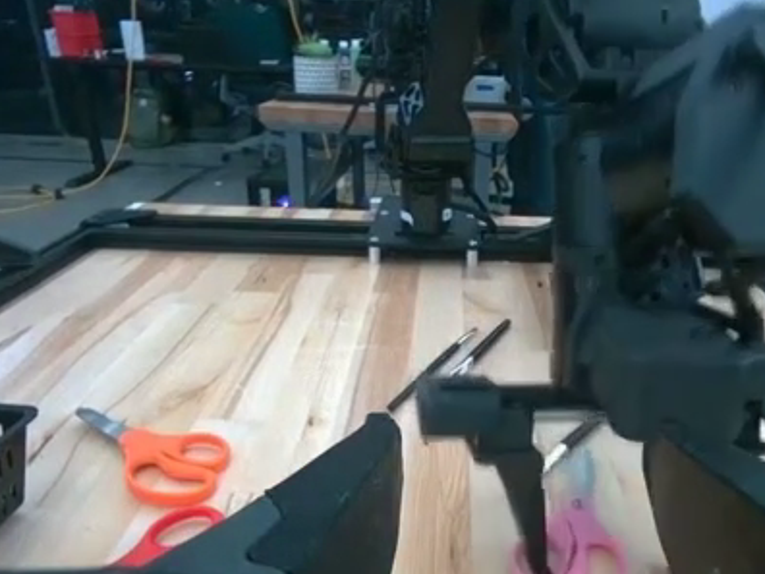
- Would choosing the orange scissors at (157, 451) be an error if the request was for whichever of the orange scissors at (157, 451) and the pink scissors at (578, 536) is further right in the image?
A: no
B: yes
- B
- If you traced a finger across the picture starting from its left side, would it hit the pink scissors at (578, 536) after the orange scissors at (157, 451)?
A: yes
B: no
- A
